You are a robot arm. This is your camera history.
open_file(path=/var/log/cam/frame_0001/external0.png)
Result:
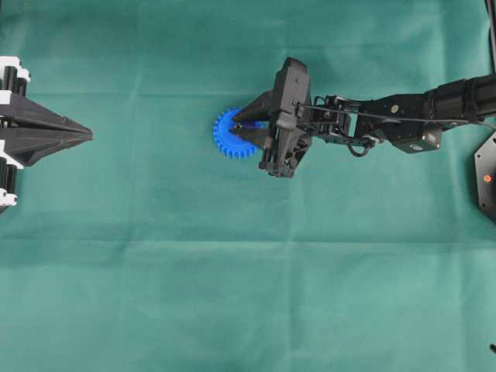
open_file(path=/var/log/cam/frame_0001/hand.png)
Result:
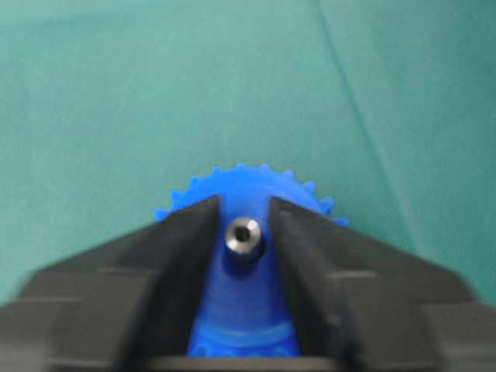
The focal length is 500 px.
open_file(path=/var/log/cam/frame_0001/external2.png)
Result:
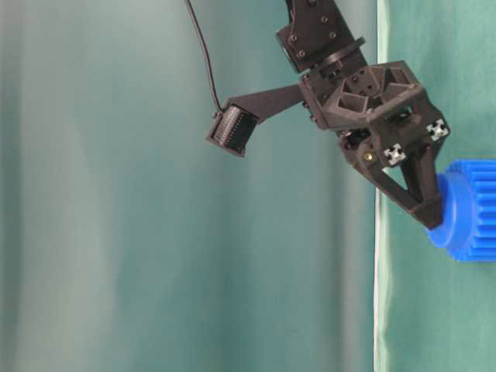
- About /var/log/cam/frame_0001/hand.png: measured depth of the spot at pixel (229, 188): 18 cm
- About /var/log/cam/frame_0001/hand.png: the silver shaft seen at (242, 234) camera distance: 15 cm
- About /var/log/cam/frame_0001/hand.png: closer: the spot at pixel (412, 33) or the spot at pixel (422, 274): The spot at pixel (422, 274)
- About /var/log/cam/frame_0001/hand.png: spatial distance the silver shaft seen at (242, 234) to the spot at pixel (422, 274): 7 cm
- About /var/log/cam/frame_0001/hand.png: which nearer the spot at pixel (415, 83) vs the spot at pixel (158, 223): The spot at pixel (158, 223)
